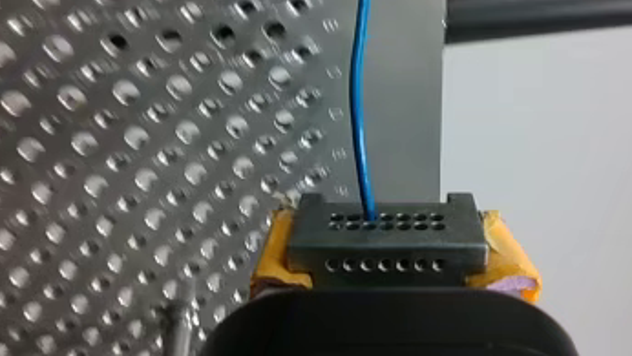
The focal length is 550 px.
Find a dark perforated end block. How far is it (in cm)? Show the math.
Location: (421, 247)
Opposite edges: (289, 240), (484, 240)
Apparent size = 484 - 289 = 195 px
Actual size ≈ 4.1 cm
Distance = focal length · actual size / apparent size = 550 · 4.1 / 195 = 11.6 cm
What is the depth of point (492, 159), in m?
1.03
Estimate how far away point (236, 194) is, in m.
0.25
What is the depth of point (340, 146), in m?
0.25
